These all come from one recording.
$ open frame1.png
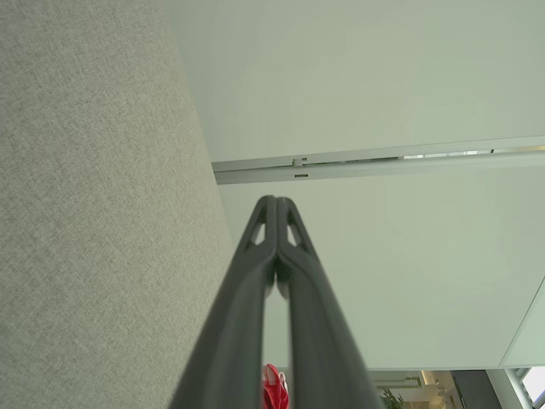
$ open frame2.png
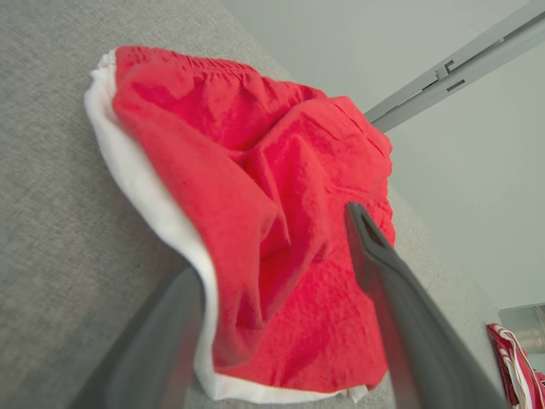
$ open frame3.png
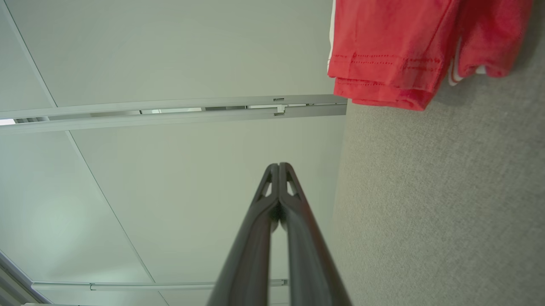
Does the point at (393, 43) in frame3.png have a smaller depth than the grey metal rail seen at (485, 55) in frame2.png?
yes
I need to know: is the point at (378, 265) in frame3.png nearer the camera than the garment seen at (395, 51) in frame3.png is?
no
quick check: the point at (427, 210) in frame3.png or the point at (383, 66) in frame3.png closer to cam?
the point at (383, 66) in frame3.png
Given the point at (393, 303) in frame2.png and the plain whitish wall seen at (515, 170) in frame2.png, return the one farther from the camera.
the plain whitish wall seen at (515, 170) in frame2.png
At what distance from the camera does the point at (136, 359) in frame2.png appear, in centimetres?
about 5.5 centimeters
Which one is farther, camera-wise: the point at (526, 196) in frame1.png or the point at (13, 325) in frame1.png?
the point at (526, 196) in frame1.png
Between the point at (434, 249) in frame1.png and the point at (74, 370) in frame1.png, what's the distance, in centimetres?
about 89.1 centimeters
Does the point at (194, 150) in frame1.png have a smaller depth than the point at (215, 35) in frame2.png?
no
